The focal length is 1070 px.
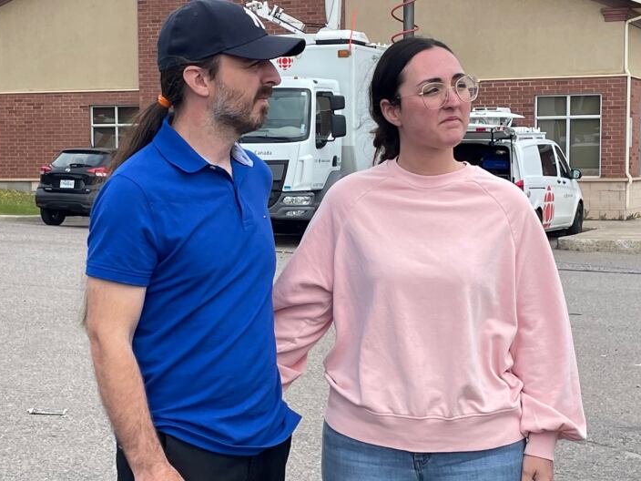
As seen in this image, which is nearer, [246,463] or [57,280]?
[246,463]

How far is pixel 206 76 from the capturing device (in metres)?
2.58

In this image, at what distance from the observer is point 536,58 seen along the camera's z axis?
23.7 m

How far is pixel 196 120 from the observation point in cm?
260

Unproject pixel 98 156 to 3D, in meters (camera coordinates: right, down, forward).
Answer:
(-4.20, -1.60, 20.27)

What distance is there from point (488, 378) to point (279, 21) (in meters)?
18.2

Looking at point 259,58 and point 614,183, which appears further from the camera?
point 614,183

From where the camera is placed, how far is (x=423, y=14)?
24.8 m

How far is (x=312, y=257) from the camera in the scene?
2.86m

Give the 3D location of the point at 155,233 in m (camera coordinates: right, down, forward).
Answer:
(-0.37, -0.02, 2.38)

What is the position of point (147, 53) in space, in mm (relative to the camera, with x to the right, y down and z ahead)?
(-4434, -4808, 27498)

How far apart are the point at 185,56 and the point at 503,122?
51.6ft

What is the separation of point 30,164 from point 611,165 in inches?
594

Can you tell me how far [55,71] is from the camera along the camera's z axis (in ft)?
93.0

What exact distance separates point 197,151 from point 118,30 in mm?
26328

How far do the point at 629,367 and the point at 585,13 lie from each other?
1688cm

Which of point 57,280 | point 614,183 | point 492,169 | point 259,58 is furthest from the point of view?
point 614,183

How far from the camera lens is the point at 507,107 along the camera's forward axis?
2375 centimetres

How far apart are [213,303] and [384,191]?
0.58m

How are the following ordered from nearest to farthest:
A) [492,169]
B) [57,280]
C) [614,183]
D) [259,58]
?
[259,58], [57,280], [492,169], [614,183]

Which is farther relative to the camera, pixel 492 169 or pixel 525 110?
pixel 525 110

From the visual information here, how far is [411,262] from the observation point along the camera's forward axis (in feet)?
8.68

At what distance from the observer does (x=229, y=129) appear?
2.61 metres
